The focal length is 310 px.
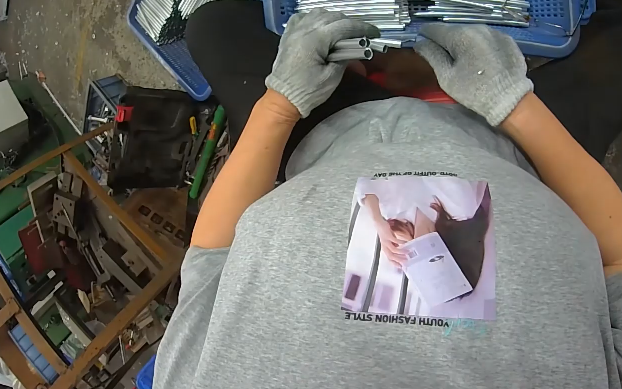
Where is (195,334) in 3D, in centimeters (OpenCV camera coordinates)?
(-9.3, 11.4, 21.7)

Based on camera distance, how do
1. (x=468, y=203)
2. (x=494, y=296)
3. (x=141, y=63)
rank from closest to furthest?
1. (x=494, y=296)
2. (x=468, y=203)
3. (x=141, y=63)

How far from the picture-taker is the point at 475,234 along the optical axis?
0.169 m

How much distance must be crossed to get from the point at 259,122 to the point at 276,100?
0.031 meters

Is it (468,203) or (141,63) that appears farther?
(141,63)

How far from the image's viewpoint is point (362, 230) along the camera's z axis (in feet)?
0.630

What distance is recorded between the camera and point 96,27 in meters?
0.971

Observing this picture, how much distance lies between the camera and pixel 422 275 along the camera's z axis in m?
0.164

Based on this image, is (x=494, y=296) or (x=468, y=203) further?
(x=468, y=203)

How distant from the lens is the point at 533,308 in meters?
0.132

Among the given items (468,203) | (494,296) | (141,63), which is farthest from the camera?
(141,63)

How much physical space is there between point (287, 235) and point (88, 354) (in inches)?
22.18

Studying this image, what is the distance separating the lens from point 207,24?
393 mm

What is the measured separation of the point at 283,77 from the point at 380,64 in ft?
1.701

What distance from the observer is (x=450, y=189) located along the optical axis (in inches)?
7.56

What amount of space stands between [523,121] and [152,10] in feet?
3.147

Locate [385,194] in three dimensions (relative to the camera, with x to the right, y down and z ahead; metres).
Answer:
(0.050, 0.000, 0.203)

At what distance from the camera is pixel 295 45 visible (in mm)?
279

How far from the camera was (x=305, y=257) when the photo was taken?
19.8 cm

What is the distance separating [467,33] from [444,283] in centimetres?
20.5

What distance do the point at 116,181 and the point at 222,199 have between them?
3.444ft

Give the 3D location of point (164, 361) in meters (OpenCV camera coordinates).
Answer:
(-0.120, 0.138, 0.205)
